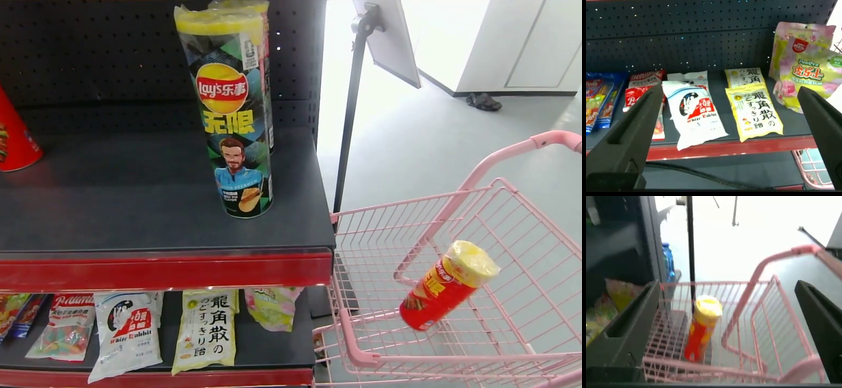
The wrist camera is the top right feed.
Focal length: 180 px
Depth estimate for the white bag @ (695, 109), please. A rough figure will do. 0.46 meters
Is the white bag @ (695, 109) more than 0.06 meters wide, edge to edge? yes
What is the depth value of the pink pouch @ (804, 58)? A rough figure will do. 0.44 meters
